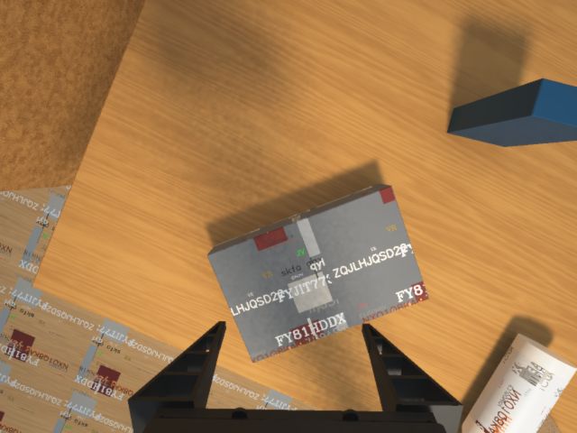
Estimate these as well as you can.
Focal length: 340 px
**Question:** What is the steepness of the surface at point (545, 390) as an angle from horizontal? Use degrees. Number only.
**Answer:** 10

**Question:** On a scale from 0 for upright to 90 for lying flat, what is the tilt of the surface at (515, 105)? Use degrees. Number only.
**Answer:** 0

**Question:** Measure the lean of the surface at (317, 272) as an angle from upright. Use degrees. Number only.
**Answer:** 90

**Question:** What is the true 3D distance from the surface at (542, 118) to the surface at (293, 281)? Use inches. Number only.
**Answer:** 9.6

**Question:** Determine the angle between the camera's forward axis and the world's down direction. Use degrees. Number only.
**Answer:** 8

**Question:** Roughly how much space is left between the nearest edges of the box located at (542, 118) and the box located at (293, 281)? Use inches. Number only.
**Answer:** 3.6

